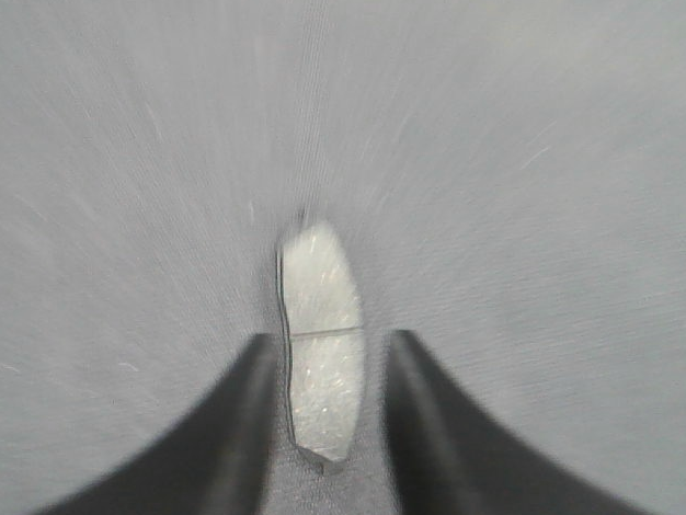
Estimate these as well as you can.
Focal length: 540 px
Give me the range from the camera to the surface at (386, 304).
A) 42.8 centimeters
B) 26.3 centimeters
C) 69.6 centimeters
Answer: B) 26.3 centimeters
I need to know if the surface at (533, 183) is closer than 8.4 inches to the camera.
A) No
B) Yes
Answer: A) No
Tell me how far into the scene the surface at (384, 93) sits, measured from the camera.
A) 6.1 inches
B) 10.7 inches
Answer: B) 10.7 inches
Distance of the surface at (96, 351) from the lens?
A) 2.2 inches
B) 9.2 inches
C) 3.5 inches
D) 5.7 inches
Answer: B) 9.2 inches
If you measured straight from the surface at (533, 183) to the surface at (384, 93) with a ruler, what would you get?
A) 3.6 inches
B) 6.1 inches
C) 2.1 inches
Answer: A) 3.6 inches
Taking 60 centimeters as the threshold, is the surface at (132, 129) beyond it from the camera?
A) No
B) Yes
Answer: A) No
